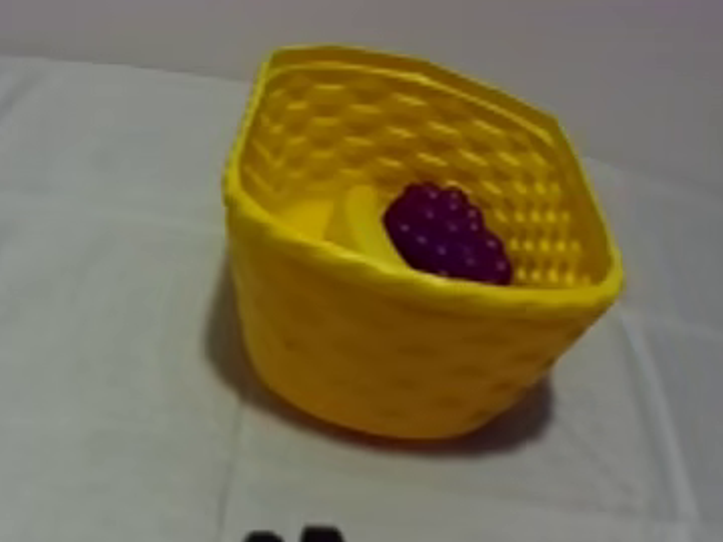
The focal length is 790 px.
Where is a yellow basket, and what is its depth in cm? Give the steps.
Position in the image: (402, 350)
Edges: (223, 187), (596, 318)
Size in pixels = √((596 − 223)² + (318 − 187)²) = 395 px
Physical size ≈ 16.1 cm
Depth = focal length × physical size ÷ size in pixels = 790 × 16.1 ÷ 395 = 32.2 cm
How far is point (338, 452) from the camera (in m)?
0.357
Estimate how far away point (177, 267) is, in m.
0.429
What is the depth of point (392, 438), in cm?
36.9
